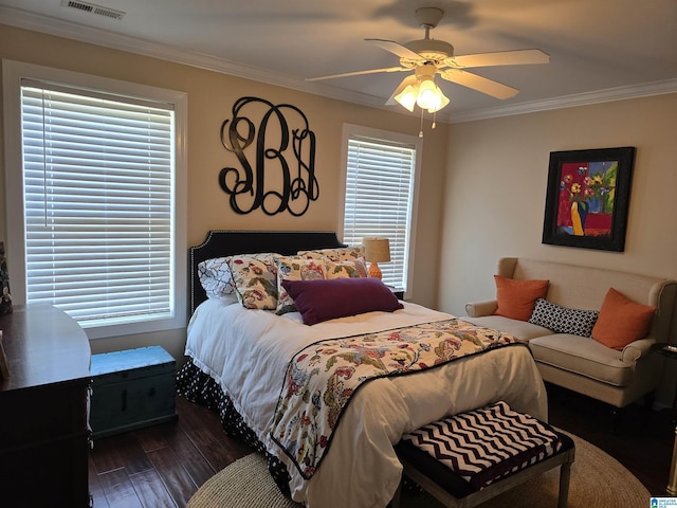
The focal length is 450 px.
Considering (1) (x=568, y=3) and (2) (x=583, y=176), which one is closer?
(1) (x=568, y=3)

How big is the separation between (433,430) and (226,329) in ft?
4.96

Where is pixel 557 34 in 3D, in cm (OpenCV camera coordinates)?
(129, -129, 263)

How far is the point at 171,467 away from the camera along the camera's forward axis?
8.30ft

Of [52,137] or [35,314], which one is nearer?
[35,314]

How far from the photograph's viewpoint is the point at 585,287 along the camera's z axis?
12.7 ft

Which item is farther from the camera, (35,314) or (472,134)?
(472,134)

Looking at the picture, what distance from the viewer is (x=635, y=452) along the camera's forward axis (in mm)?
2918

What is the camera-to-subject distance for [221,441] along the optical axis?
2.80 metres

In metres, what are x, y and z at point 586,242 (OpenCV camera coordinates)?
(2.20, -0.10, 3.98)

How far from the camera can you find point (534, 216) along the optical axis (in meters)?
4.36

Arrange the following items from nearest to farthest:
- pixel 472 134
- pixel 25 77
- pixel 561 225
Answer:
pixel 25 77 < pixel 561 225 < pixel 472 134

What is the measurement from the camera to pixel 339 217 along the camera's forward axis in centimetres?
435

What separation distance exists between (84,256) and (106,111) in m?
1.00

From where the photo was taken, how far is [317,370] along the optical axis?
2.15 meters

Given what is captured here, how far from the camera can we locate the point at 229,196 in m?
3.66

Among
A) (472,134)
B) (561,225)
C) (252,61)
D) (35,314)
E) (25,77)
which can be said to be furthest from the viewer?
(472,134)

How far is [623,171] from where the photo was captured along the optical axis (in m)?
3.71

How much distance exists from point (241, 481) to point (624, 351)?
2670 millimetres

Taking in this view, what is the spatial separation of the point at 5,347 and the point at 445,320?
93.4 inches

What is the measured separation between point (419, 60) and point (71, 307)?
2.74m

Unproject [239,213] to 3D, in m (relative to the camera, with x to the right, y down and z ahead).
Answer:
(-0.82, -0.34, 3.73)

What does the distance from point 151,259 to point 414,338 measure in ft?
6.68
